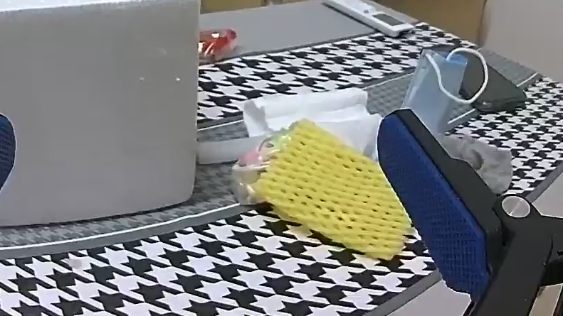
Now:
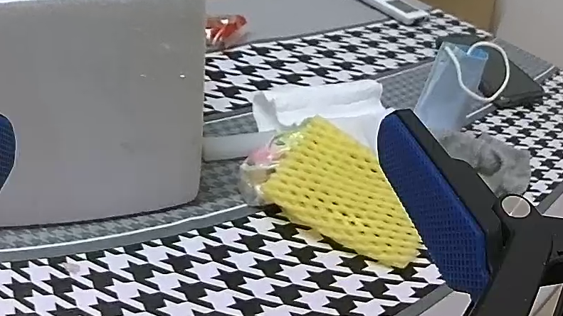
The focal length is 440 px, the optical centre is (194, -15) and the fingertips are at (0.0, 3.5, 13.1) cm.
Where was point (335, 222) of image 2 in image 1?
[323, 217]
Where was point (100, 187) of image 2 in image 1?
[96, 186]
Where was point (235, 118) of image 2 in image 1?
[226, 125]
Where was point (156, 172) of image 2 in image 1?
[151, 175]
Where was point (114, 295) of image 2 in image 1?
[115, 287]
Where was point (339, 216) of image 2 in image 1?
[327, 212]
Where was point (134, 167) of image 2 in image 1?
[129, 168]
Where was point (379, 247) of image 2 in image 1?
[366, 240]
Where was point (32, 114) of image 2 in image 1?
[32, 117]
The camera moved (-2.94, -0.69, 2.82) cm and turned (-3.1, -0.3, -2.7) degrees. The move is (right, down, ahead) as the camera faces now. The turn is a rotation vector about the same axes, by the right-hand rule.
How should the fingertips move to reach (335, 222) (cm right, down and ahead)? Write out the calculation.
Match in image 1: (323, 217)
Lens distortion: too large to triangulate
Depth by eye ≈ 23.1 cm
Right of the camera ≈ 8.6 cm
Down from the camera ≈ 14.6 cm
From the fingertips = (right, down, depth) − fingertips = (8.6, 14.6, 23.1) − (0.0, 3.5, 13.1) = (8.6, 11.1, 10.0) cm
Between the fingers? no
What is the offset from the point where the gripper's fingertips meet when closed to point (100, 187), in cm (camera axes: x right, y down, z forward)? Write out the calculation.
Match in image 1: (96, 186)
Lens distortion: too large to triangulate
Depth by eye ≈ 24.7 cm
Right of the camera ≈ -5.8 cm
Down from the camera ≈ 12.5 cm
From the fingertips = (right, down, depth) − fingertips = (-5.8, 12.5, 24.7) − (0.0, 3.5, 13.1) = (-5.8, 9.0, 11.6) cm
Between the fingers? no
